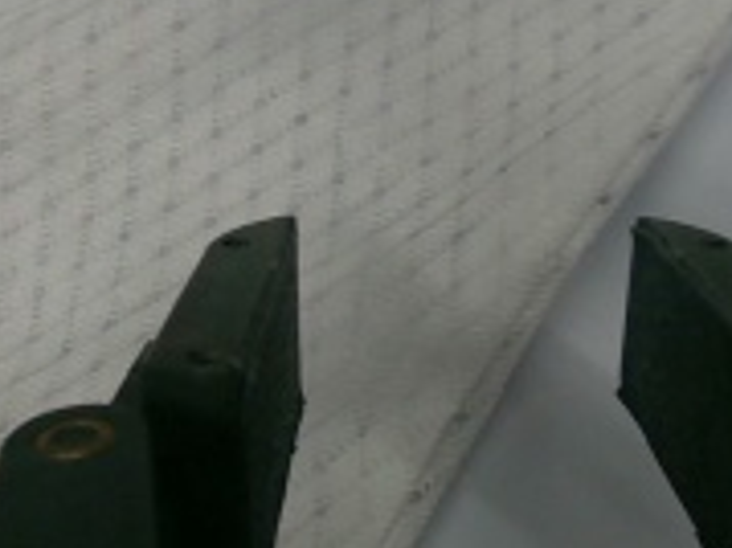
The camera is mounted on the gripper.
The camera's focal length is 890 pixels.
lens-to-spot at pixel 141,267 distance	123 mm
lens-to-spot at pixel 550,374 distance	127 mm
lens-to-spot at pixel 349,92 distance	136 mm
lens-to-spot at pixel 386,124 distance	134 mm
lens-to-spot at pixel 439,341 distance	128 mm
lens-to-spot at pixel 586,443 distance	125 mm
